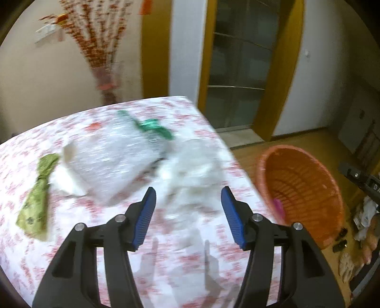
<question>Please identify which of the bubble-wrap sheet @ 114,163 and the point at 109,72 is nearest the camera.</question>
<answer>The bubble-wrap sheet @ 114,163.</answer>
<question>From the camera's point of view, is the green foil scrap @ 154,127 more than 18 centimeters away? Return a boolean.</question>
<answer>True</answer>
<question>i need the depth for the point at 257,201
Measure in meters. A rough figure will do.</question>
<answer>0.21 meters.</answer>
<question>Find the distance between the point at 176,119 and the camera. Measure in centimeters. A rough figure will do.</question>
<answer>37 centimeters.</answer>
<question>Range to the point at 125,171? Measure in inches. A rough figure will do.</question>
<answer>7 inches.</answer>
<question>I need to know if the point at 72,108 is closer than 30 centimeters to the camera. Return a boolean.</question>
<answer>False</answer>
